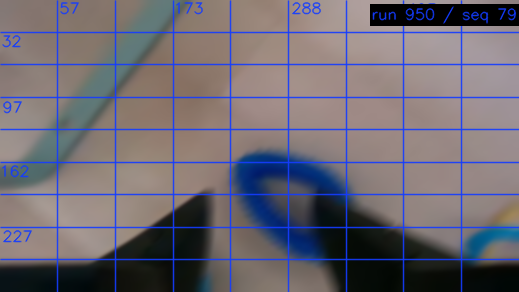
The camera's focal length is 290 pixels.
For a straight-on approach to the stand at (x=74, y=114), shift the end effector 87 millimeters left and 27 millimeters up.
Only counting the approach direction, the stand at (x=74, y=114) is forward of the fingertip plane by 34 millimeters.
